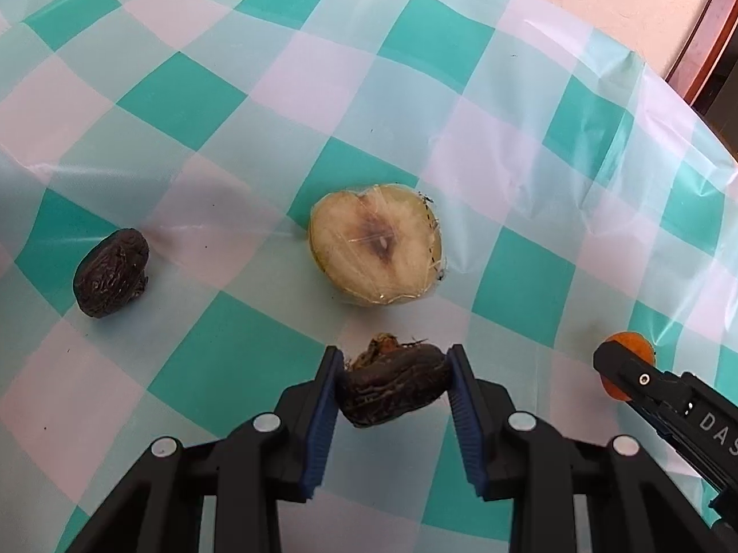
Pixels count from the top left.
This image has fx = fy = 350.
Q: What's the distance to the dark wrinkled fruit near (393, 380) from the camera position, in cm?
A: 10.3 centimeters
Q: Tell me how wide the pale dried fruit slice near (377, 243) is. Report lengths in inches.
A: 2.4 inches
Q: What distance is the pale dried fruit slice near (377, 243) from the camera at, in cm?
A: 16.1 centimeters
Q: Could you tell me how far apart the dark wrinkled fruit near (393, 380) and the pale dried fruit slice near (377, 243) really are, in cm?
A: 7.4 centimeters
